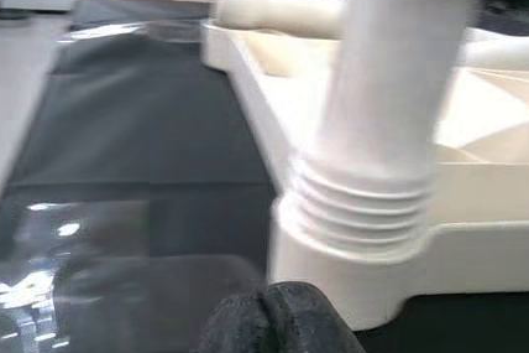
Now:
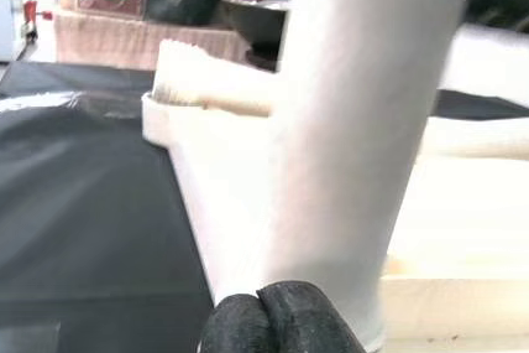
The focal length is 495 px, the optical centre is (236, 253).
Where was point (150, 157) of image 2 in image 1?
[212, 77]
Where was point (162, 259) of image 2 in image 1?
[228, 156]
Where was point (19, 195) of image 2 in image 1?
[101, 107]
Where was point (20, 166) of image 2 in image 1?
[99, 84]
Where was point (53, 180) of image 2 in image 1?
[129, 95]
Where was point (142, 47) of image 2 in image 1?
out of view
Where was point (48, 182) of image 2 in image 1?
[125, 97]
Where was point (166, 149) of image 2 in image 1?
[227, 70]
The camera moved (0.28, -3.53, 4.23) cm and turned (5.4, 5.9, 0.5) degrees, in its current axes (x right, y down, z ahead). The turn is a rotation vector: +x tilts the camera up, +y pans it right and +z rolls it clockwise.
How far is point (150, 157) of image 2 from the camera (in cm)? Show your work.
Same point in image 1: (212, 77)
Lens distortion: small
With the camera's turn undone = (212, 77) rotated by (-5.4, -5.9, -0.5) degrees = (161, 127)
Parallax in y = 127 − 157 = -30 px
Pixels from centre = 127 − 253 = -126 px
Depth = (focal length × move down − pixels from centre × move ahead) ÷ parallax = (495 × (-3.53) − (-126) × 4.23) ÷ (-30) = (-1747.35 − (-532.98)) ÷ (-30) = -1214.37 ÷ (-30) = 40.5 cm
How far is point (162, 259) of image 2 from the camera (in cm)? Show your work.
Same point in image 1: (228, 156)
Lens distortion: small
With the camera's turn undone = (228, 156) rotated by (-5.4, -5.9, -0.5) degrees = (177, 204)
Parallax in y = 204 − 259 = -55 px
Pixels from centre = 204 − 253 = -49 px
Depth = (focal length × move down − pixels from centre × move ahead) ÷ parallax = (495 × (-3.53) − (-49) × 4.23) ÷ (-55) = (-1747.35 − (-207.27)) ÷ (-55) = -1540.08 ÷ (-55) = 28.0 cm
